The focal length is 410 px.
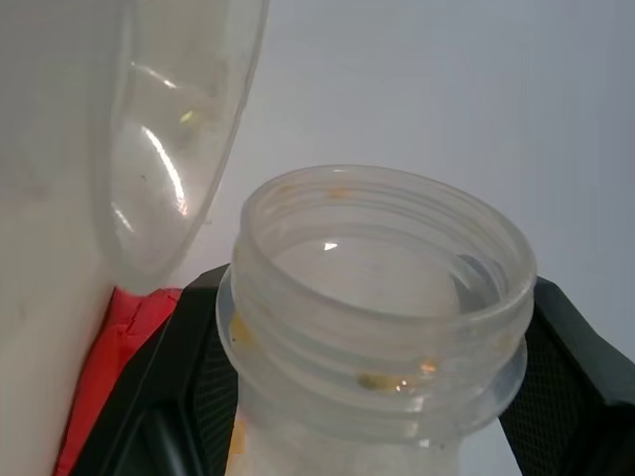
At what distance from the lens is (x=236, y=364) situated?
7.0 centimetres

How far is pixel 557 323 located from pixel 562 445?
0.019 metres

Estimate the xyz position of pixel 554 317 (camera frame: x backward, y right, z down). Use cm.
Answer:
(-7.2, 4.1, 1.4)

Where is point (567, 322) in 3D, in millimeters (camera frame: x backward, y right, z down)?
(-71, 43, 14)

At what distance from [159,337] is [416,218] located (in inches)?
2.14

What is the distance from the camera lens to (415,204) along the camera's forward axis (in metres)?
0.086

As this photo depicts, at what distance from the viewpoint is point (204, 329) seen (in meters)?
0.067

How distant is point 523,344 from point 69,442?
414 mm

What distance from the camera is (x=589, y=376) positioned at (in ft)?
0.204

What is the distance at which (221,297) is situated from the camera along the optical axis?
7.3cm

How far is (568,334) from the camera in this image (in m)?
0.069

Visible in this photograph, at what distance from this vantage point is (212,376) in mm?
65

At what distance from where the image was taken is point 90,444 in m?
0.057

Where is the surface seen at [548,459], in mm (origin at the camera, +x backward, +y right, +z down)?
(-70, 39, 37)

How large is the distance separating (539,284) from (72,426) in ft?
1.361

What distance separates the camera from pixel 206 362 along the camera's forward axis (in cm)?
6.3

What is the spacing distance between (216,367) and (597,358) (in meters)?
0.060
